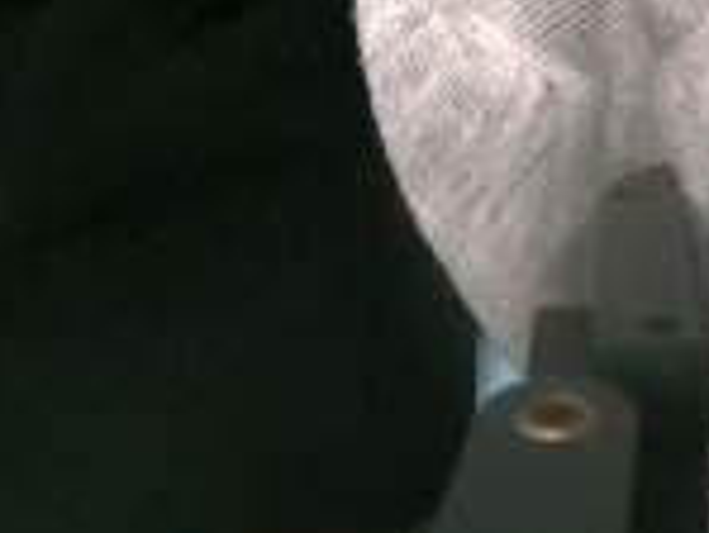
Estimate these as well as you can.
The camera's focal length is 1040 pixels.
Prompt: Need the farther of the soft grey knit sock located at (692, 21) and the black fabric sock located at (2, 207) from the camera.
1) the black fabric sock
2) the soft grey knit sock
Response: 1

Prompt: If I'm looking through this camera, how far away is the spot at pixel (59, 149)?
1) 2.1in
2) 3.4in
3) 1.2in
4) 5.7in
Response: 4

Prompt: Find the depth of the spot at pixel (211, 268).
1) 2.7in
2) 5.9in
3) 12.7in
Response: 2

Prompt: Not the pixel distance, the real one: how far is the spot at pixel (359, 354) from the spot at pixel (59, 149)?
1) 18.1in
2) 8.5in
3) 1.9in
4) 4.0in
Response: 3

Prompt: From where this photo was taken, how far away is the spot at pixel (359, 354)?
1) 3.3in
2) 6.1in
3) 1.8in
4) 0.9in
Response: 2

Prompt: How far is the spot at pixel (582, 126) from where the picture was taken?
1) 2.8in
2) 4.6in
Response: 2

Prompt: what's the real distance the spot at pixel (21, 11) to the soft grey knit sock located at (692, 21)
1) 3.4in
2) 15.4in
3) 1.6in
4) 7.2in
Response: 1

